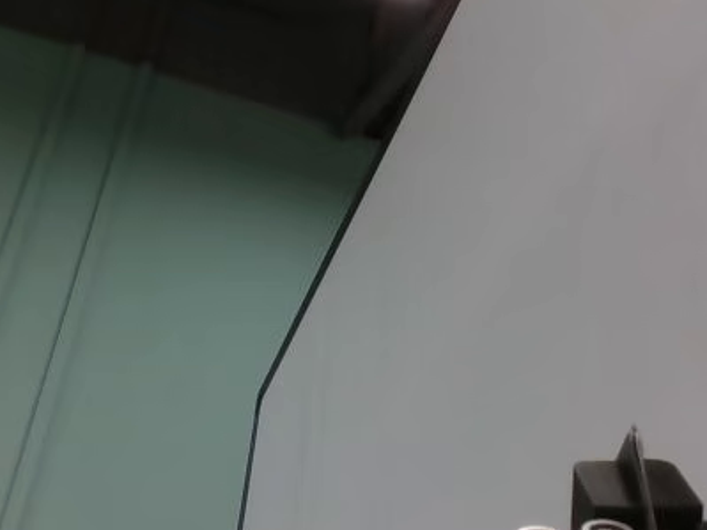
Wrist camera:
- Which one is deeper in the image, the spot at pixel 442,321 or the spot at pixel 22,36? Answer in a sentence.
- The spot at pixel 22,36 is further.
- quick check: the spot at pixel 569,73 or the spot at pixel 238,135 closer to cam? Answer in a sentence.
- Pretty sure it's the spot at pixel 569,73.
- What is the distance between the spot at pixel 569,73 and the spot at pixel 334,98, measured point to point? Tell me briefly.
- Best guess: 1.45 m.
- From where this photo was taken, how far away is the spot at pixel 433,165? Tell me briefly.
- Maybe 0.46 m.
